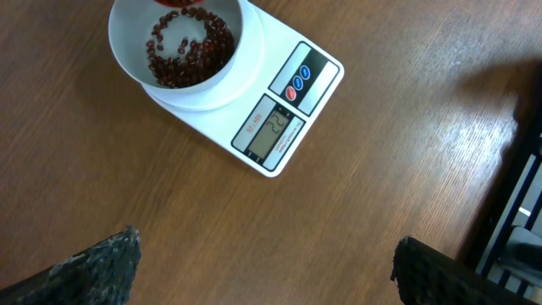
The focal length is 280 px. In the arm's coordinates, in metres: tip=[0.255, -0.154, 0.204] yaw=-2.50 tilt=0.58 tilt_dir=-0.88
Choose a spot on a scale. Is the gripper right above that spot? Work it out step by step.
Scale: at (255, 113)
Going straight down, the gripper lands at: (275, 207)
Offset right in the picture ≈ -0.023 m
Offset up in the picture ≈ 0.101 m
Picture right, in the arm's axes = (cos(yaw), sin(yaw)) = (cos(-2.50), sin(-2.50)) = (-0.801, -0.598)
Picture up, in the arm's axes = (-sin(yaw), cos(yaw)) = (0.598, -0.801)
Move = offset right × picture right + offset up × picture up = -0.023 × (-0.801, -0.598) + 0.101 × (0.598, -0.801) = (0.079, -0.067) m
Goal = tip + move = (0.255, -0.154) + (0.079, -0.067) = (0.334, -0.221) m
Length of the move = √(0.079² + (-0.067)²) = 0.104 m
Lined up (within 0.02 m)? 0.104 ≥ 0.02, so no
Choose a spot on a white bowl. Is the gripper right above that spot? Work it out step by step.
White bowl: at (136, 13)
Going straight down, the gripper lands at: (275, 207)
Offset right in the picture ≈ -0.137 m
Offset up in the picture ≈ 0.188 m
Picture right, in the arm's axes = (cos(yaw), sin(yaw)) = (cos(-2.50), sin(-2.50)) = (-0.801, -0.598)
Picture up, in the arm's axes = (-sin(yaw), cos(yaw)) = (0.598, -0.801)
Move = offset right × picture right + offset up × picture up = -0.137 × (-0.801, -0.598) + 0.188 × (0.598, -0.801) = (0.222, -0.069) m
Goal = tip + move = (0.255, -0.154) + (0.222, -0.069) = (0.477, -0.223) m
Length of the move = √(0.222² + (-0.069)²) = 0.232 m
Lined up (within 0.02 m)? 0.232 ≥ 0.02, so no
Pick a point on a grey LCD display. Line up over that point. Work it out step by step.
Grey LCD display: at (275, 124)
Going straight down, the gripper lands at: (275, 207)
Offset right in the picture ≈ -0.001 m
Offset up in the picture ≈ 0.092 m
Picture right, in the arm's axes = (cos(yaw), sin(yaw)) = (cos(-2.50), sin(-2.50)) = (-0.801, -0.598)
Picture up, in the arm's axes = (-sin(yaw), cos(yaw)) = (0.598, -0.801)
Move = offset right × picture right + offset up × picture up = -0.001 × (-0.801, -0.598) + 0.092 × (0.598, -0.801) = (0.056, -0.073) m
Goal = tip + move = (0.255, -0.154) + (0.056, -0.073) = (0.311, -0.227) m
Length of the move = √(0.056² + (-0.073)²) = 0.092 m
Lined up to begin with (within 0.02 m)? 0.092 ≥ 0.02, so no
